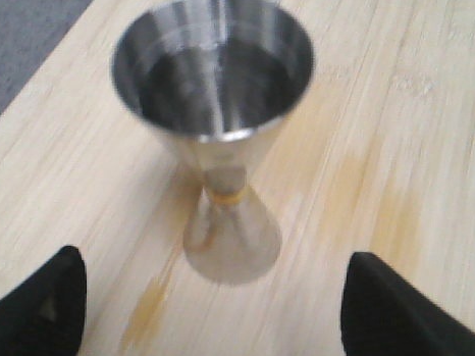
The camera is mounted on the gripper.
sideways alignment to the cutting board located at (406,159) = 0.087m to the right
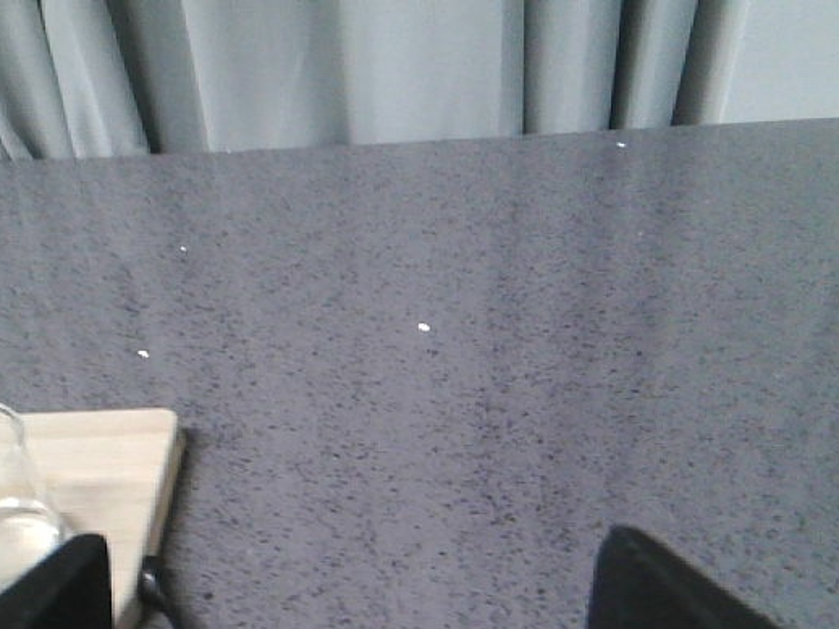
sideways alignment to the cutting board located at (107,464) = 0.107m to the left
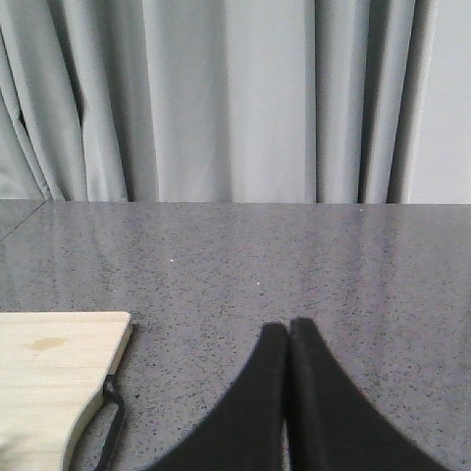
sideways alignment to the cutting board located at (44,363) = 0.195m to the left
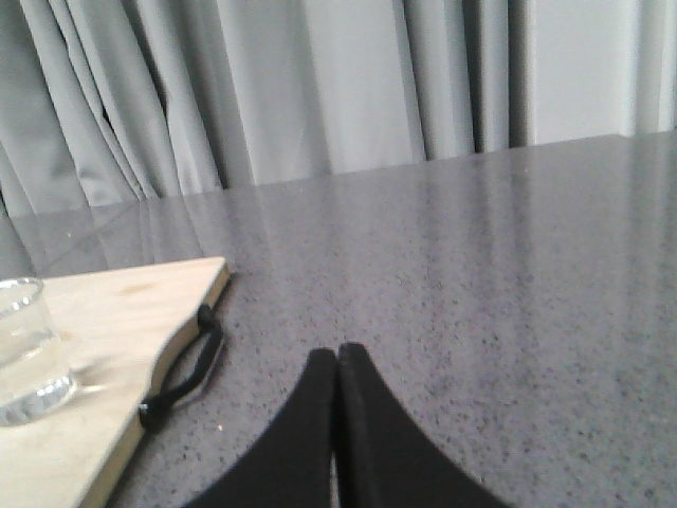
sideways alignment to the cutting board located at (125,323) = 0.141m to the left
